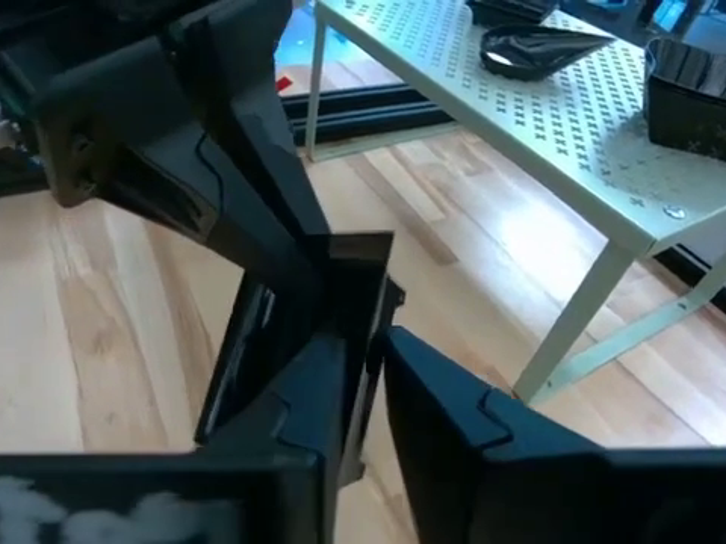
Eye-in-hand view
Query: I need to know: is the spot at pixel (322, 135) over 100cm from the camera?
Result: No
Query: Tell me by how much the spot at pixel (521, 53) is farther from the camera than the spot at pixel (229, 82). Use a full sentence.
Result: Along the optical axis, the spot at pixel (521, 53) is offset behind the spot at pixel (229, 82) by 21.7cm.
Query: I need to know which is nearer the camera, the spot at pixel (76, 413) or the spot at pixel (53, 49). Use a full sentence.
Result: Checking the spot at pixel (76, 413) against the spot at pixel (53, 49), the one with less depth is the spot at pixel (53, 49).
Query: Could you estimate how far the spot at pixel (142, 293) is from the camera? Use a full sentence.
Result: The camera sees the spot at pixel (142, 293) at a depth of 34.5cm.
Query: distance camera the spot at pixel (628, 336)
Use a full sentence.
Result: The spot at pixel (628, 336) is at a depth of 39.7cm.
Query: What is the direct line distance between the spot at pixel (229, 82) and the spot at pixel (76, 413)? Use a full sentence.
Result: From the spot at pixel (229, 82) to the spot at pixel (76, 413) it is 24.5cm.
Query: Straight-line distance, the spot at pixel (628, 336) to the spot at pixel (142, 293)? Use a full sentence.
Result: A string stretched from the spot at pixel (628, 336) to the spot at pixel (142, 293) would measure 37.1cm.
Query: Estimate, in the real 3D scene, the distance from the spot at pixel (53, 49) to the spot at pixel (521, 53). Use a full sentence.
Result: The distance from the spot at pixel (53, 49) to the spot at pixel (521, 53) is 30.7cm.
